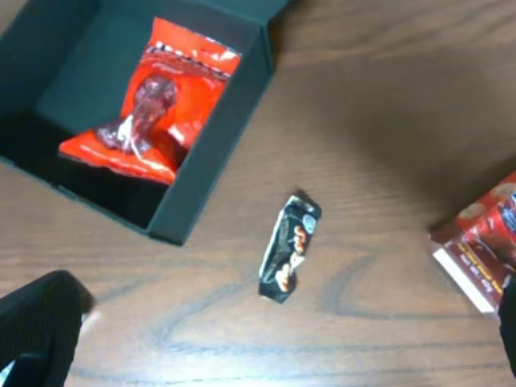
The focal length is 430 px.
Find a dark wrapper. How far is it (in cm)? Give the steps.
Pixel: (299, 214)
Opposite edges: (270, 298), (306, 197)
Span in pixels = sqrt((306 - 270)^2 + (298 - 197)^2) = 107 px
Real span ≈ 8.4 cm
Depth = focal length * real span / span in pixels = 430 * 8.4 / 107 = 33.8 cm
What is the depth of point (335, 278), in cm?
35.1
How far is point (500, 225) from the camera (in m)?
0.316
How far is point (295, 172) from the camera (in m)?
0.380
